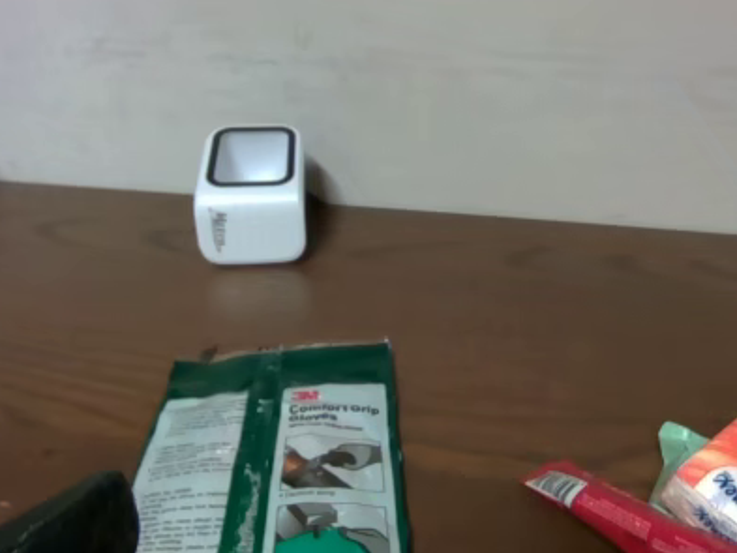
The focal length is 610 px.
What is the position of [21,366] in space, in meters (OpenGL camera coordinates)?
(-0.226, -0.059, -0.421)

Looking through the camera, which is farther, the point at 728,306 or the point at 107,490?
the point at 728,306

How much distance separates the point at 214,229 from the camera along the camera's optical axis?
51.2 centimetres

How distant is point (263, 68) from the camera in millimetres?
601

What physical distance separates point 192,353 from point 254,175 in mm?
176

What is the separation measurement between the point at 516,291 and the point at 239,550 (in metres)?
0.298

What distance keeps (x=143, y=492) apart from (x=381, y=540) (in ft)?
0.410

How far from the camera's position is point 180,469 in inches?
12.88

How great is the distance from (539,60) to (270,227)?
0.910ft

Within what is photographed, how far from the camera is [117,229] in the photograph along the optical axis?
23.98 inches

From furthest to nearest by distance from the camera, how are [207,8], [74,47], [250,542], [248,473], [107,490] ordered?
[74,47], [207,8], [248,473], [250,542], [107,490]

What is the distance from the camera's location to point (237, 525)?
0.937 feet

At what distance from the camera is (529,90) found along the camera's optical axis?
0.548 meters

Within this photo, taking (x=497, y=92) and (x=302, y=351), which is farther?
(x=497, y=92)

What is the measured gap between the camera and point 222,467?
0.323 m

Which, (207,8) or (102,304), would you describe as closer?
(102,304)

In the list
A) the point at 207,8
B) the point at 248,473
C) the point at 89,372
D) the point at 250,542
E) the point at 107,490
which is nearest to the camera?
the point at 107,490

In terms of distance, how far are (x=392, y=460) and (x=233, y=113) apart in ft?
1.398

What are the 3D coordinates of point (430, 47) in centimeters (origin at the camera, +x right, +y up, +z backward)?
(5.7, 20.7, -55.2)

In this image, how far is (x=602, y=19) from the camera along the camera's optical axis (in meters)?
0.505

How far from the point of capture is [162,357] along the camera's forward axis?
1.390 ft

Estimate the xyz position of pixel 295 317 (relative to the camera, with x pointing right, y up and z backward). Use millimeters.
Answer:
(-53, -31, -462)

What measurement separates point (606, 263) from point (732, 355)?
14.7 centimetres
